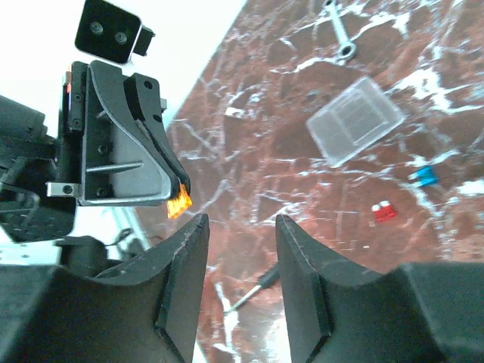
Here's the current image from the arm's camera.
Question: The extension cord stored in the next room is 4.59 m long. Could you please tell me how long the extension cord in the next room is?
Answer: The extension cord in the next room is 4.59 m long.

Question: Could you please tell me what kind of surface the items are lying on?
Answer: A brown, marble-patterned surface

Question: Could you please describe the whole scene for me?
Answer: A camera looks down past two black gripper fingers at a brown marbled surface holding a clear tray, a metal wrench, a thin tool with a dark handle, and small red and blue pieces. On the left, another black gripper has a small orange piece at its tip. The background behind the surface is pale and blurry.

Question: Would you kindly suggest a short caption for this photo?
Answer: Robot grippers over a workbench

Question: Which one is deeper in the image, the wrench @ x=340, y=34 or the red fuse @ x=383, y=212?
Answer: The wrench

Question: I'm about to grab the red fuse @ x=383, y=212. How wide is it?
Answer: 1.9 cm

